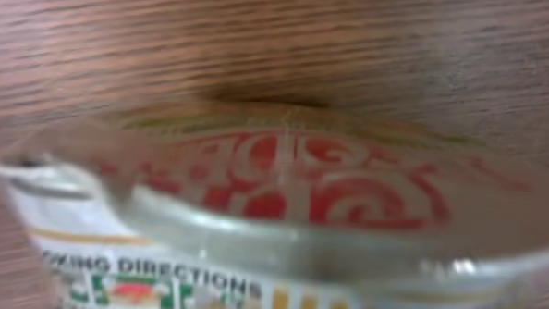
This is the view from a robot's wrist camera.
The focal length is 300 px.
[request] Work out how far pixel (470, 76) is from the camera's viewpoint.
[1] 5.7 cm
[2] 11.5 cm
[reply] 2
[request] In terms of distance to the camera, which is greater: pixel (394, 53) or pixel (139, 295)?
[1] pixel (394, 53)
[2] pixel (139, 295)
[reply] 1
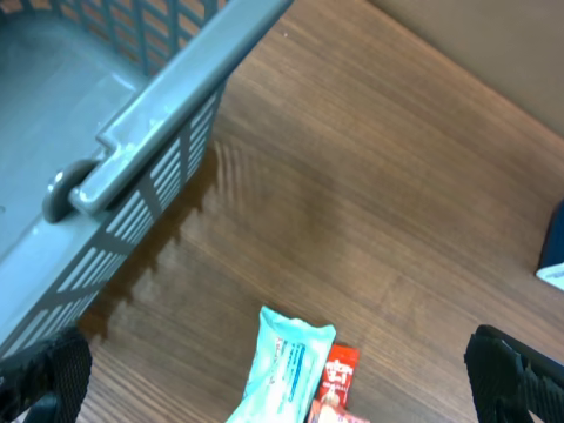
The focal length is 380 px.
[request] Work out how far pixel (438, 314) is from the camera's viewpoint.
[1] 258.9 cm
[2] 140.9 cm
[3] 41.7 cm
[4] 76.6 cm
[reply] 3
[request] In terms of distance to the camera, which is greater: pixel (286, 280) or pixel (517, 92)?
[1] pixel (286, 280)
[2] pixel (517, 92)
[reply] 2
